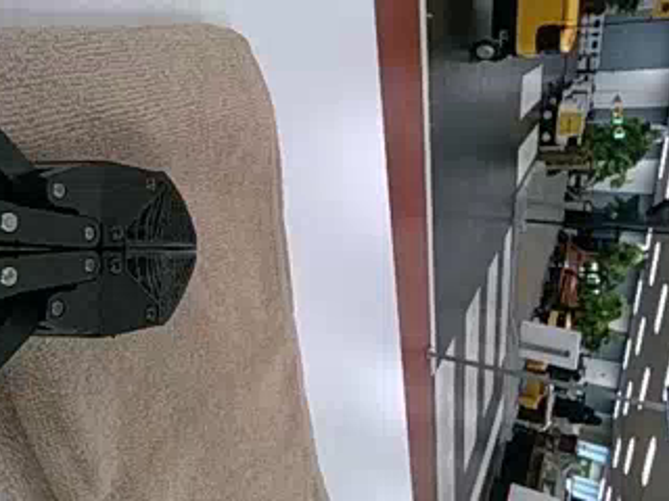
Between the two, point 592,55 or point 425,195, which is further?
point 592,55

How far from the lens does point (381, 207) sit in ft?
1.55

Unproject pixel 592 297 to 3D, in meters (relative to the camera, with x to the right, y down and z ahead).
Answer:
(6.115, 1.118, 10.497)

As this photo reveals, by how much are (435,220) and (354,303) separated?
3.02 m

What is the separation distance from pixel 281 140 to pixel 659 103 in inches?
614.61

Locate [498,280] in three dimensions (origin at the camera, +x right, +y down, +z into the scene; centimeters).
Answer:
(216.9, 40.2, 591.8)

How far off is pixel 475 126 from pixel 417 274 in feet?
5.83

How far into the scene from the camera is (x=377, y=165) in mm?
452

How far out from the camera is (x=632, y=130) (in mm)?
8246

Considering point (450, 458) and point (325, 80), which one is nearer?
point (325, 80)

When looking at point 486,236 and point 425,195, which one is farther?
point 486,236

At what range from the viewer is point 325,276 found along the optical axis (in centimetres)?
39.3

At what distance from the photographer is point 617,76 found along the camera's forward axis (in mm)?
12615

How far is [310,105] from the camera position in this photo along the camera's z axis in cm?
34.5

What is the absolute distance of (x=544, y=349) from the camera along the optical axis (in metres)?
7.15

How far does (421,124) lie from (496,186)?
107.95 inches

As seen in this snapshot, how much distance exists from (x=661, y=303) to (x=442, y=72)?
9474mm

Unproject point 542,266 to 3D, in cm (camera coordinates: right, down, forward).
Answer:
(463.4, 35.2, 992.9)

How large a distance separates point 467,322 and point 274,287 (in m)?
4.60

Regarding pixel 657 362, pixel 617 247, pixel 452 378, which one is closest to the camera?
pixel 452 378

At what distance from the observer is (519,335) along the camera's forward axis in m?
7.45

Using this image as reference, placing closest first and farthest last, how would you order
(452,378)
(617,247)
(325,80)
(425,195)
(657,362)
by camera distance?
(325,80)
(425,195)
(452,378)
(657,362)
(617,247)

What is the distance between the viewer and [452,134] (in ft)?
11.50
